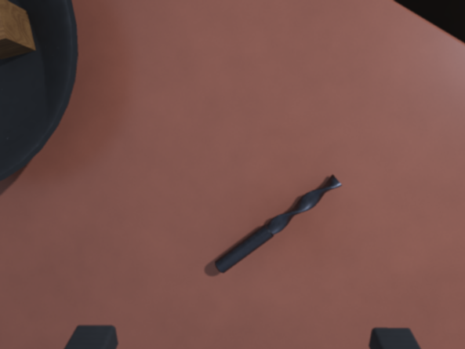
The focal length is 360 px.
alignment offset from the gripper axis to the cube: left 13.6 cm and up 7.6 cm
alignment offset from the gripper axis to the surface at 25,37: left 13.4 cm and up 7.3 cm
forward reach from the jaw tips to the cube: 15.3 cm
